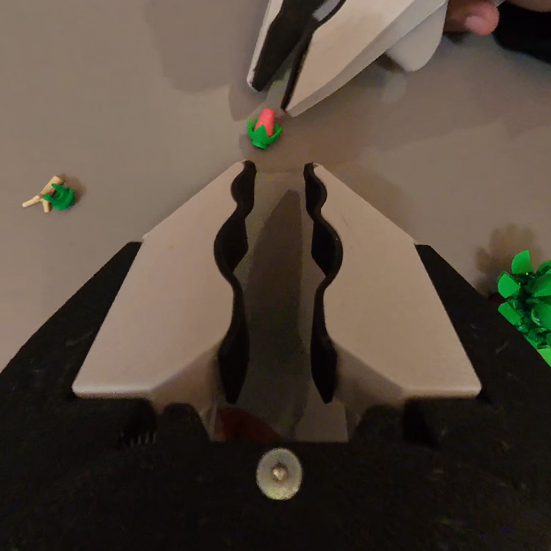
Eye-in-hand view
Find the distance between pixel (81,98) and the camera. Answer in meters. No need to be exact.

approximately 0.13 meters

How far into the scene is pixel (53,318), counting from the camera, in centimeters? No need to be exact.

approximately 8 centimeters

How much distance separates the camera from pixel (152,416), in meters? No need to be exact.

approximately 0.07 meters

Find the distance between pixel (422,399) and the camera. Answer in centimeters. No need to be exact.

approximately 7 centimeters

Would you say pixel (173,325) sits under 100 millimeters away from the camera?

yes

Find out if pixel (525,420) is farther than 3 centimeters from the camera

yes

